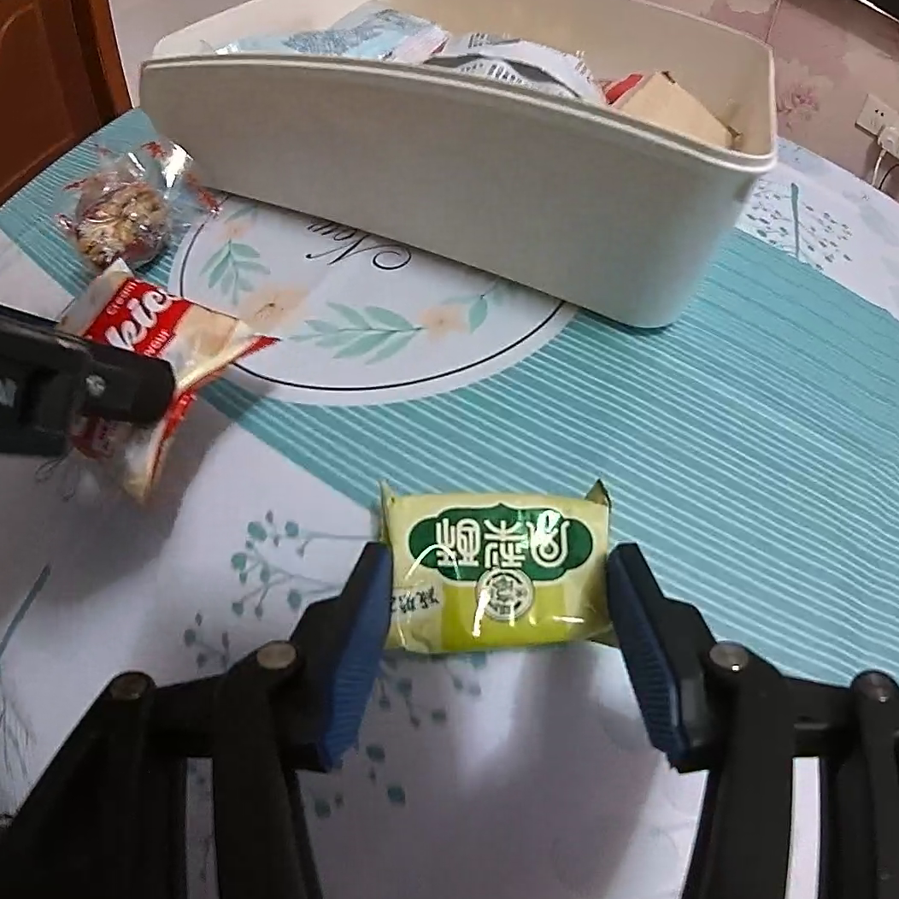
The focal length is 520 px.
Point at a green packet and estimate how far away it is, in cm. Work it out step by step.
Pixel: (487, 568)
Edge pixels: (495, 493), (496, 647)
Apparent size = √((496 - 495)² + (647 - 493)²) = 154 px
Actual size ≈ 3.7 cm
Distance = focal length × actual size / apparent size = 520 × 3.7 / 154 = 12.5 cm
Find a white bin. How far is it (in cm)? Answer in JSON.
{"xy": [601, 209], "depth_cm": 15.7}
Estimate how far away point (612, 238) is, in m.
0.165
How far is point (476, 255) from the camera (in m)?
0.200
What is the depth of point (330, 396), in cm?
17.3
